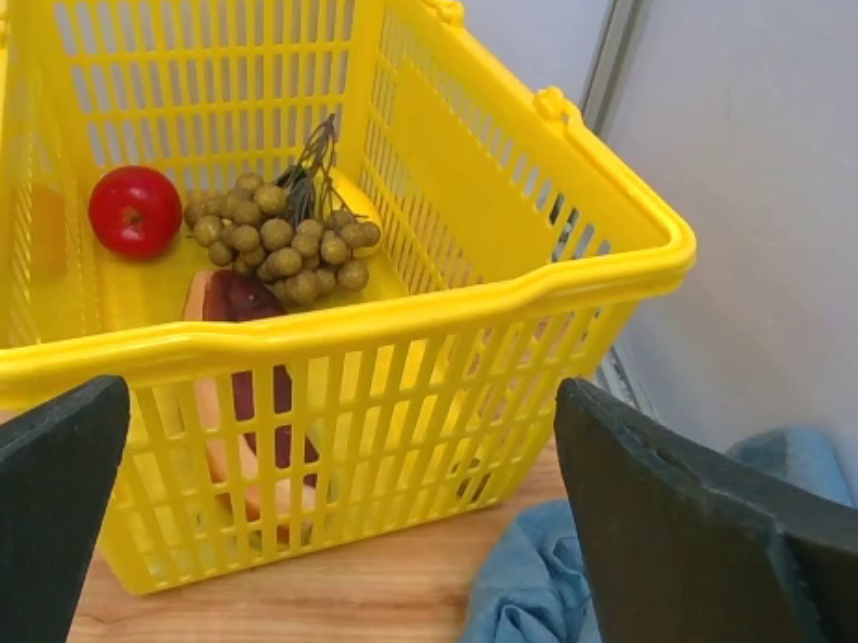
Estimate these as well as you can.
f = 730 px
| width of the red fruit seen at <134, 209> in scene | 8 cm. |
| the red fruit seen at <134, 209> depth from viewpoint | 61 cm. |
